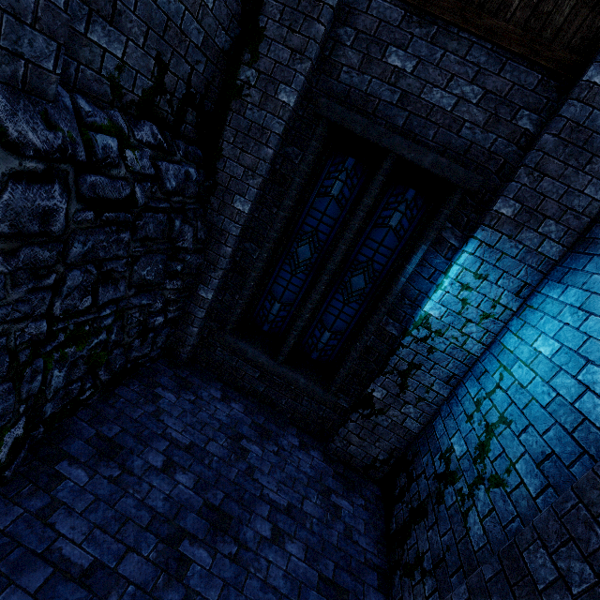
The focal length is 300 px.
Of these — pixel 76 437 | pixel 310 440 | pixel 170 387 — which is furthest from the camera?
pixel 310 440

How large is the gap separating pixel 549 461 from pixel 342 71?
480cm

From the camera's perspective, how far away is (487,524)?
2773 mm

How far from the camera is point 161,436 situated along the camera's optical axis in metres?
3.88

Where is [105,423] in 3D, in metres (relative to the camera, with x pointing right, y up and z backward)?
(-2.39, -1.52, -3.69)

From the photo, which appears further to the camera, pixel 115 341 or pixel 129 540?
pixel 115 341

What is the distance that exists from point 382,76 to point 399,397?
14.3 feet

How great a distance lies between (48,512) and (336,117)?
5.25 m

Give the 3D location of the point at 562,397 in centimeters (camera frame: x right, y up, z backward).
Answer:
(240, -89, -275)

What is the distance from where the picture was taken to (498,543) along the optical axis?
2578 mm

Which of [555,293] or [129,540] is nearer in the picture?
[129,540]

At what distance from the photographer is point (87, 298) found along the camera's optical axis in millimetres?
3061

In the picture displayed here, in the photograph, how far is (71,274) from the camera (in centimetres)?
269

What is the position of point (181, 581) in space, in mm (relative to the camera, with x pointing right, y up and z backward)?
(-1081, -2568, -2734)

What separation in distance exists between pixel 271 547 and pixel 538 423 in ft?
10.0

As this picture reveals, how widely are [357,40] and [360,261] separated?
283 centimetres

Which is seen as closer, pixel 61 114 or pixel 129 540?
pixel 61 114

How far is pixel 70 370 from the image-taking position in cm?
321

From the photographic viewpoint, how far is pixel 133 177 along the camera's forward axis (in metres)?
3.08

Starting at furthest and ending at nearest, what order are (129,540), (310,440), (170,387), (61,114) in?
(310,440)
(170,387)
(129,540)
(61,114)

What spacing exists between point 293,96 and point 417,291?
3.09m

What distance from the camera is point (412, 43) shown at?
366cm

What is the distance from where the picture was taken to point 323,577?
3322 mm
